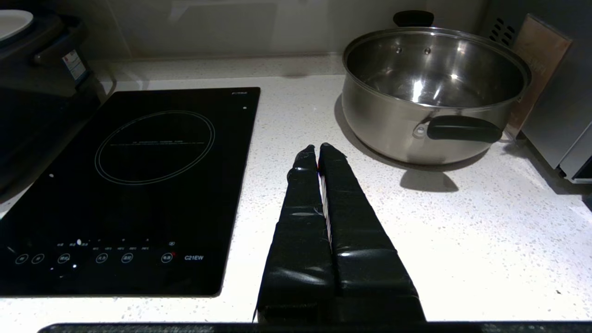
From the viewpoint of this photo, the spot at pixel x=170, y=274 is 29.5 centimetres away.
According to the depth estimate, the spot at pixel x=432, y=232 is 31.2 centimetres from the camera.
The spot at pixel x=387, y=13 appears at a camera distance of 53.8 centimetres.
